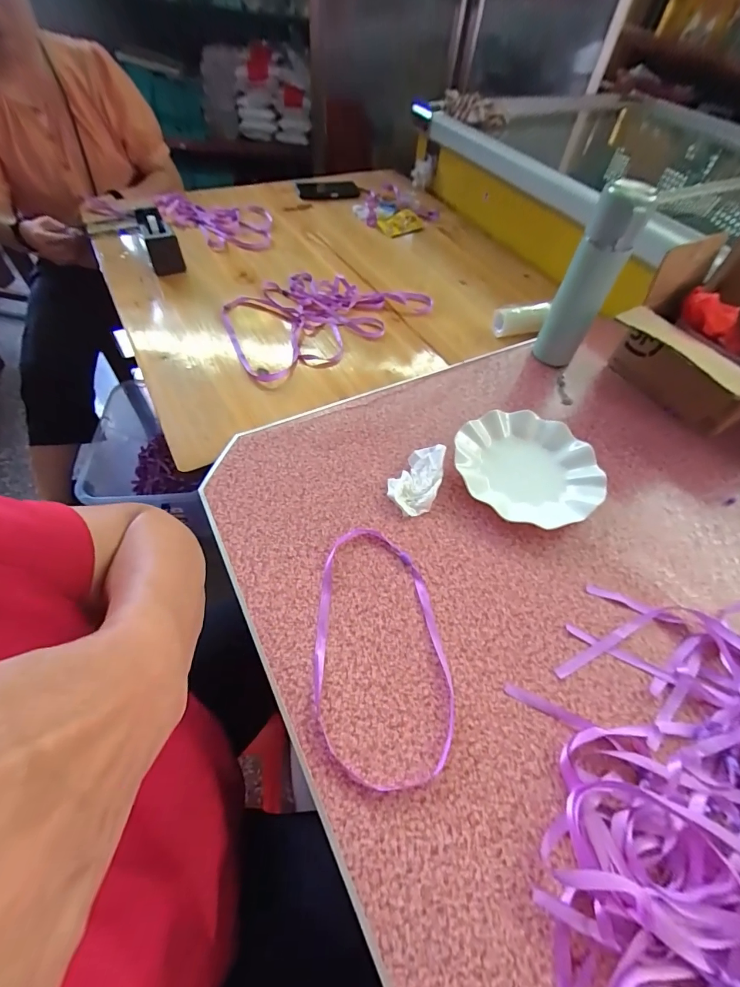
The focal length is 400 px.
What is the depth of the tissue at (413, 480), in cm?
50.7
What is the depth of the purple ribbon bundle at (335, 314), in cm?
77.6
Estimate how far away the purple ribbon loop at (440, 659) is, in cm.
40.4
